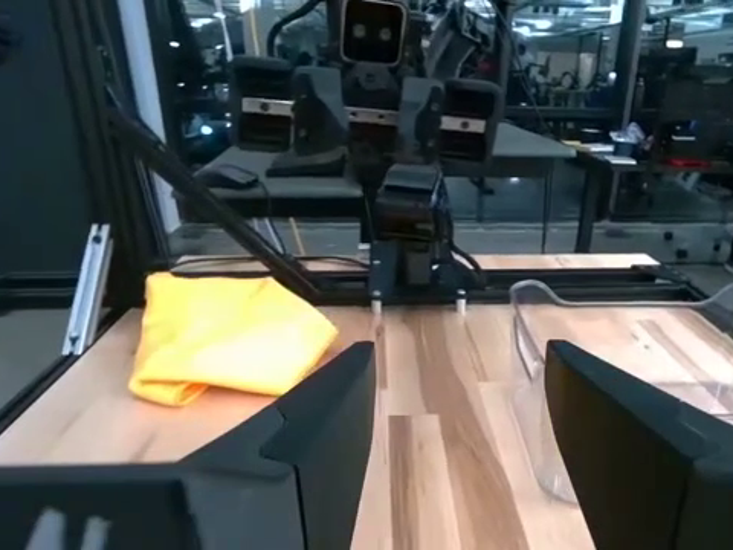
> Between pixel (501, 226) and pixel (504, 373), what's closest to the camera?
pixel (504, 373)
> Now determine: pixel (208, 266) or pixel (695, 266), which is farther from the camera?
pixel (695, 266)
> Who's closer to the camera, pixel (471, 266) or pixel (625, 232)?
pixel (471, 266)
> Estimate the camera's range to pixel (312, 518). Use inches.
2.5 in
